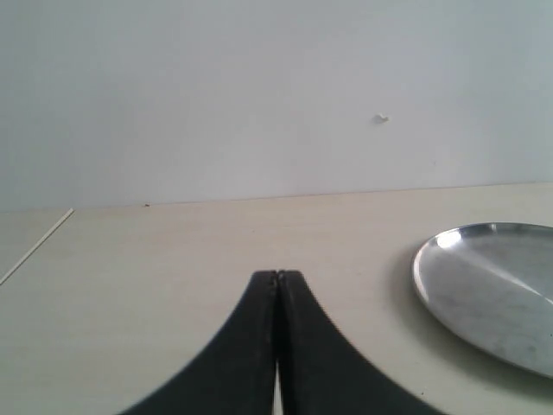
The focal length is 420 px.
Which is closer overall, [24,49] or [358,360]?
[358,360]

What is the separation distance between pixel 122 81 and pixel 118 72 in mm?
14

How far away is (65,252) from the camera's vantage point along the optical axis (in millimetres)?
589

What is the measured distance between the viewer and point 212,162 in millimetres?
683

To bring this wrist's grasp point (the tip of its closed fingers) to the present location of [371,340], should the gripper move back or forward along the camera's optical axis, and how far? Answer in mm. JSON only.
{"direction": "forward", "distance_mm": 279}

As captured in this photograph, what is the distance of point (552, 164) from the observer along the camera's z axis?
690 mm

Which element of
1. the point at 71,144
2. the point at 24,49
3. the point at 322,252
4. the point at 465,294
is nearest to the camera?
the point at 465,294

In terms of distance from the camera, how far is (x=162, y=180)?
2.286 feet

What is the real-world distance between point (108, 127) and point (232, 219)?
9.28 inches

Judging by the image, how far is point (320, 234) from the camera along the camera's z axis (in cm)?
58.6

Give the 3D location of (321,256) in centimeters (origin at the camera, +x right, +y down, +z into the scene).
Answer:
(5.9, 8.6, 53.6)

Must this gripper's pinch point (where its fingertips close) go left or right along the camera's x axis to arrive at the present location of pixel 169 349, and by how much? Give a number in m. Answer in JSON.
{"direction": "left", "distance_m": 0.101}

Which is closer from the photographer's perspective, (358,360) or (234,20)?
(358,360)

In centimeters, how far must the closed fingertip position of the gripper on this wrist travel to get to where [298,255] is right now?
42.6

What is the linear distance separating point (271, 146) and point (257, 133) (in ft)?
0.103

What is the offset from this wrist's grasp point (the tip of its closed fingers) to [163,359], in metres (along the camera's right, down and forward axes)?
(-0.104, 0.126, 0.276)

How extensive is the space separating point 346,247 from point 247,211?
186 mm

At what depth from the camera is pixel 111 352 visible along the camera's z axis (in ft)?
1.340

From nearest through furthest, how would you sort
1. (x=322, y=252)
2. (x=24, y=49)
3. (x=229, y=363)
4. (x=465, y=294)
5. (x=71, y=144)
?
(x=229, y=363), (x=465, y=294), (x=322, y=252), (x=24, y=49), (x=71, y=144)

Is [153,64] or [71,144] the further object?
[71,144]

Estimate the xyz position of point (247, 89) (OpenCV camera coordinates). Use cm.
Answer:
(-4.0, -14.6, 62.6)

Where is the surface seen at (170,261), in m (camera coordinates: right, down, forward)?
(-0.135, 0.094, 0.550)

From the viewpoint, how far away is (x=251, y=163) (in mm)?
683

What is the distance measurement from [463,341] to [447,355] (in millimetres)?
26

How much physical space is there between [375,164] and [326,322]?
62.0cm

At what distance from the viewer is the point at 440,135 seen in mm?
664

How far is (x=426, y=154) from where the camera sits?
67.9 cm
